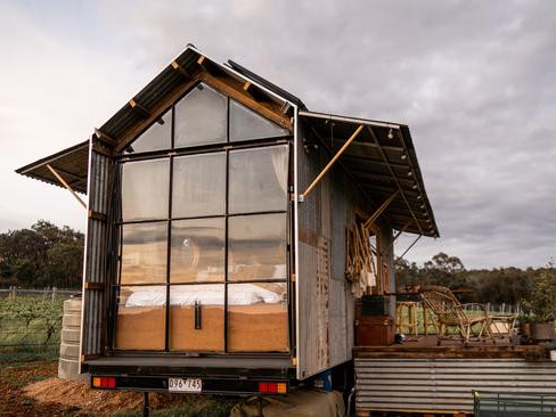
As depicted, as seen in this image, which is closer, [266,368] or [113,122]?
[266,368]

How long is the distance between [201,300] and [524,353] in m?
4.01

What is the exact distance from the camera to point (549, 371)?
6092mm

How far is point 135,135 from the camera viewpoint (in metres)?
6.58

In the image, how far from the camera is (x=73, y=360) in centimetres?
706

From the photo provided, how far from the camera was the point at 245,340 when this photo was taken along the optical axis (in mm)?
5647

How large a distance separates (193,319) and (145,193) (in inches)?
66.2

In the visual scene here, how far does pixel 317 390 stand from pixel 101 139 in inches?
159

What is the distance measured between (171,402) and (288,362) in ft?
11.8

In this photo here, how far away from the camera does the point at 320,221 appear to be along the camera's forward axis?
21.4ft

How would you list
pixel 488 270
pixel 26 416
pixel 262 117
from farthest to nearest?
pixel 488 270 → pixel 26 416 → pixel 262 117

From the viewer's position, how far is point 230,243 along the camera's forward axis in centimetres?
586

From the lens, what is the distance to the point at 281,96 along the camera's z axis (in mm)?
5663

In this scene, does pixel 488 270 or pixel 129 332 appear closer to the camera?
pixel 129 332

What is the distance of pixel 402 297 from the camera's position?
42.4 ft

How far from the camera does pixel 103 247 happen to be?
6397mm

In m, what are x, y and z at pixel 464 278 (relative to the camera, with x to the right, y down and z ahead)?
(18.53, 6.97, 49.84)

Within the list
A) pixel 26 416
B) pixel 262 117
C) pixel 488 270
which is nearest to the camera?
pixel 262 117

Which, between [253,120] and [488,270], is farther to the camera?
[488,270]

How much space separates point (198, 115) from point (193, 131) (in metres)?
0.21

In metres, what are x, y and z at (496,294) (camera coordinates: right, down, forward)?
(22.83, 9.01, 52.20)

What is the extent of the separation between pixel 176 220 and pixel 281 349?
1.98 metres

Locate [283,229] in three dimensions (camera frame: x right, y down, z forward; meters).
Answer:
(0.06, 0.23, 5.62)
